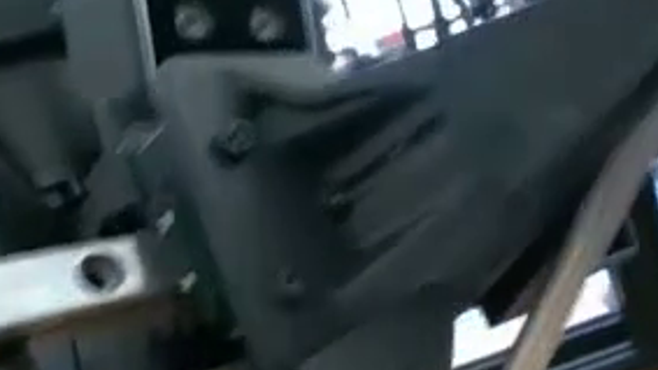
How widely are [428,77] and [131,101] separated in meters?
0.066

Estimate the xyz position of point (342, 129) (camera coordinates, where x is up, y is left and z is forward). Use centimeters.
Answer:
(0.9, -0.3, 12.4)

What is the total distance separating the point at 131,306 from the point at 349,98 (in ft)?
0.150

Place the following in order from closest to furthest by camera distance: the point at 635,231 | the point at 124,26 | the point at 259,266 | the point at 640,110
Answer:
the point at 640,110, the point at 259,266, the point at 124,26, the point at 635,231

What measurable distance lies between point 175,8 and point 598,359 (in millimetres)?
429

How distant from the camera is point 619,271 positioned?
0.483 metres

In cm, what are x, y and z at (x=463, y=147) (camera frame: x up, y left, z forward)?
(0.6, -2.1, 11.3)

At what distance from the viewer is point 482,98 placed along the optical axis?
0.363 ft

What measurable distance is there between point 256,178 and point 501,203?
40 mm

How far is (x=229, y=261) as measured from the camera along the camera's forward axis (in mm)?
121

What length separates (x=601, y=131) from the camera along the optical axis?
0.329 feet

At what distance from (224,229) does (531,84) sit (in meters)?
0.052

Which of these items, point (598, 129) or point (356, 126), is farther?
point (356, 126)

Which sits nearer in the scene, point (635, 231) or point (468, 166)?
point (468, 166)

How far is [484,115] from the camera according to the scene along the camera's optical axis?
110 millimetres

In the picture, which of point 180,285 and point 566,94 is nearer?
point 566,94

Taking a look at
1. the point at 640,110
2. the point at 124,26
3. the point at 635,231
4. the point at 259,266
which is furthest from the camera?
the point at 635,231

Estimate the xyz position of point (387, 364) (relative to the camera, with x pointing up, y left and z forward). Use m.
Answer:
(-0.019, -0.006, 0.079)

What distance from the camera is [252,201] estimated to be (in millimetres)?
125

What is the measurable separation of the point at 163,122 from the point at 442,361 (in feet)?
0.218

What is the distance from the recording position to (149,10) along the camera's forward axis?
0.556 feet

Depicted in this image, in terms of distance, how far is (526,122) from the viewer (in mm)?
106

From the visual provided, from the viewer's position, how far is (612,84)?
98 millimetres
